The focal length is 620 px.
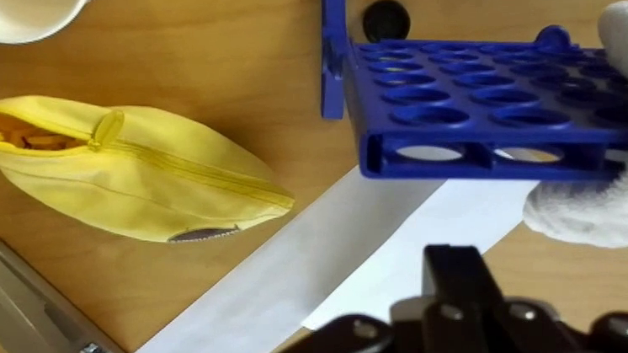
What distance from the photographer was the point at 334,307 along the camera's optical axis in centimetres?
48.1

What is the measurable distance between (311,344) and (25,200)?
0.404 meters

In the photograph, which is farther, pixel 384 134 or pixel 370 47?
pixel 370 47

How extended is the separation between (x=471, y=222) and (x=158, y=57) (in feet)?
0.827

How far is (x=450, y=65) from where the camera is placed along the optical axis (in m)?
0.295

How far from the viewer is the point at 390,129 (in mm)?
194

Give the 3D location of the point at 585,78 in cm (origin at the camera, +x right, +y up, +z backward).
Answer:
(12.1, 4.3, -27.1)

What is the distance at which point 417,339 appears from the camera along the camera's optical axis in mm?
124

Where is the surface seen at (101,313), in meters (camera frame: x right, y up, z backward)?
(-0.168, -0.109, -0.493)

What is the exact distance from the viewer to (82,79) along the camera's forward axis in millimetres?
429

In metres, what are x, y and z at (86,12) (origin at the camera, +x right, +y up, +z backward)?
(-0.147, 0.106, -0.414)

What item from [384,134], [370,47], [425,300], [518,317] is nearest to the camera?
[518,317]

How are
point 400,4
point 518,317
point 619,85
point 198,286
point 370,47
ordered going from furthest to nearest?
point 198,286 → point 400,4 → point 370,47 → point 619,85 → point 518,317

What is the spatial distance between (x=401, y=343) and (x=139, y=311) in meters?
0.408

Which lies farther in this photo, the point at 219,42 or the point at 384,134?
the point at 219,42

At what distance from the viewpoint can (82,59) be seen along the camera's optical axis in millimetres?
424

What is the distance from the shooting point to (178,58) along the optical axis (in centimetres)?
42.4

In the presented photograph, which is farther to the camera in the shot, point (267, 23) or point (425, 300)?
point (267, 23)

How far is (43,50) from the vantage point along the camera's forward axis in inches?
16.64

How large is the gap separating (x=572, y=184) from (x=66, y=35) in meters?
0.338

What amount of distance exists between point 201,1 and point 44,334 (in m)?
0.263

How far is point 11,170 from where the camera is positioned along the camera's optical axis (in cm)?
39.4

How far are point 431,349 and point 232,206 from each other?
31.5 cm
